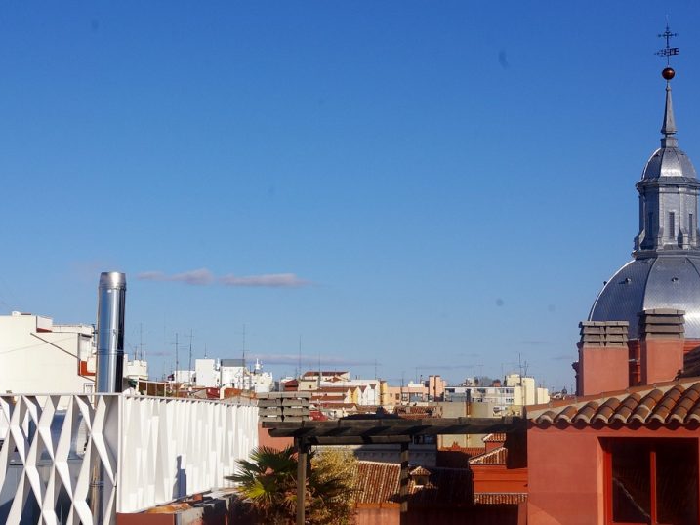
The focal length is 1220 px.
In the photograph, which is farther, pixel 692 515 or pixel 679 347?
pixel 679 347

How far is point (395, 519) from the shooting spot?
36299 millimetres

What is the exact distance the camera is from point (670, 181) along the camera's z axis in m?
72.9

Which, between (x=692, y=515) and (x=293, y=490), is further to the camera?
(x=293, y=490)

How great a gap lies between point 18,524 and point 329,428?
6591 mm

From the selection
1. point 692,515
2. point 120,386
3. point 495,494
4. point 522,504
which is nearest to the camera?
point 692,515

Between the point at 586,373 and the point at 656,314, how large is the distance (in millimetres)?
1762

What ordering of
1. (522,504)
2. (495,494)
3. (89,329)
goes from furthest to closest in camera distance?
(89,329), (495,494), (522,504)

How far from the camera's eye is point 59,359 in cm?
5569

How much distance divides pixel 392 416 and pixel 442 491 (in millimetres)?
18196

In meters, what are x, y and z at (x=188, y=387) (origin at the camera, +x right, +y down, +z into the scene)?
(-9.25, 7.20, 70.24)

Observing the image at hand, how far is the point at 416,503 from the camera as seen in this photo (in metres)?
38.3

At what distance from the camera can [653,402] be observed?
1518cm

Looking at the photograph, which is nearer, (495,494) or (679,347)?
(679,347)

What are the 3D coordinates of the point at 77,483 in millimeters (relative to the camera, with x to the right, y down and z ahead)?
(-4733, 3843, 21275)

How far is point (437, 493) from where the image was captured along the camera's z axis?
42.6 metres

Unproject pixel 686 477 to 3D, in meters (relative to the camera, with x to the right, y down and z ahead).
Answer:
(4.11, 2.62, 14.84)

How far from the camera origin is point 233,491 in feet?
96.6

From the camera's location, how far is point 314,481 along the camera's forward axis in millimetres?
21946

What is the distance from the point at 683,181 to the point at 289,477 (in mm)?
56078

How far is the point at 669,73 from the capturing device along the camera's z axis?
246ft

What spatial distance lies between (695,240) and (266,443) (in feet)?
116

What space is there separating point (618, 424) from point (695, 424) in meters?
0.95
